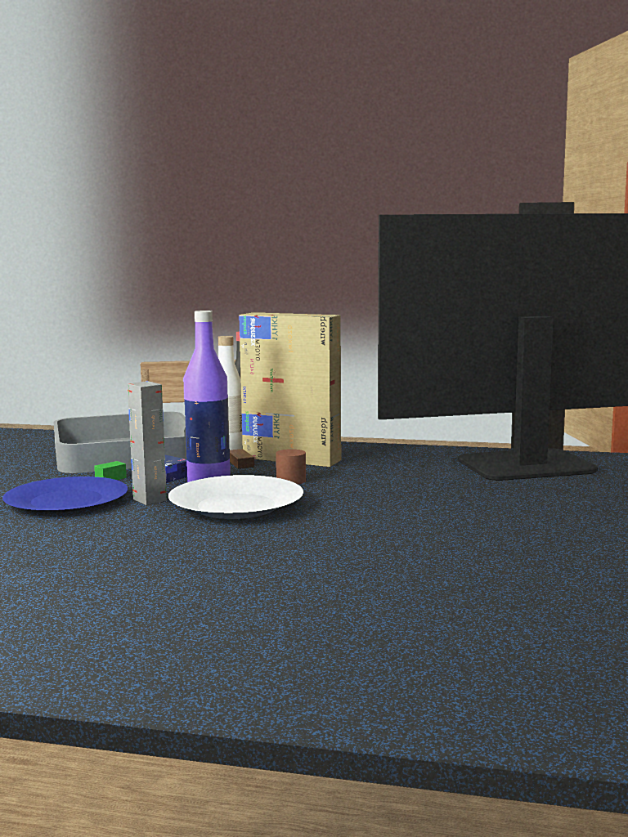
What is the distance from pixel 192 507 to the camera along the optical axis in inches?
56.92

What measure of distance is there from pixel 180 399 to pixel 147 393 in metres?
2.479

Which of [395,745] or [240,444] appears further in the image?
[240,444]

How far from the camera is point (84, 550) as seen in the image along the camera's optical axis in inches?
50.21

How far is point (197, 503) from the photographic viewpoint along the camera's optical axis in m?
1.478

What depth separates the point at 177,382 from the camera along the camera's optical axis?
389.9cm

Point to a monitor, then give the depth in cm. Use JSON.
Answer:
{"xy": [504, 325], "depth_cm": 164.2}

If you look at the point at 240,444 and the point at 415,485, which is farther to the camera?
the point at 240,444

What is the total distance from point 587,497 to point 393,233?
0.550 meters

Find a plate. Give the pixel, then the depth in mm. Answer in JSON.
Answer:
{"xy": [235, 495], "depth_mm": 1521}

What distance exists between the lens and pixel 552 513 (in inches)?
55.91

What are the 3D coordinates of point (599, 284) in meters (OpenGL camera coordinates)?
(0.522, 0.244, -1.668)

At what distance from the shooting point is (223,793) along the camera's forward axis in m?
2.297

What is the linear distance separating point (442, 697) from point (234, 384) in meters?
1.046

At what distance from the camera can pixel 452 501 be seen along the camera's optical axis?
1490 mm

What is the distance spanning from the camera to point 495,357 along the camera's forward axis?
1650 millimetres

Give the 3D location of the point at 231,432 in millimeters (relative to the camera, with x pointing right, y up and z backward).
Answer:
(-165, -29, -1830)

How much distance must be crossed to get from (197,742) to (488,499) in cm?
81.0

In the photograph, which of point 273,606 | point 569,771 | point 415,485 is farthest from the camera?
point 415,485
